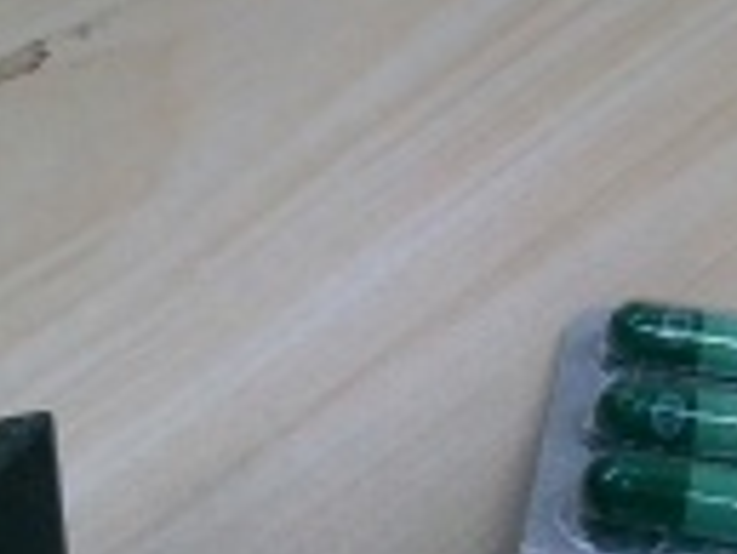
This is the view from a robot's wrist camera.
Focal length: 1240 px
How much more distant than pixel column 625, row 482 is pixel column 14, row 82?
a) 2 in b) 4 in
a
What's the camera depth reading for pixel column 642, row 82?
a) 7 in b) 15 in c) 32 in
a
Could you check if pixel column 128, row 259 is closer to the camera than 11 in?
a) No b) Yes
b
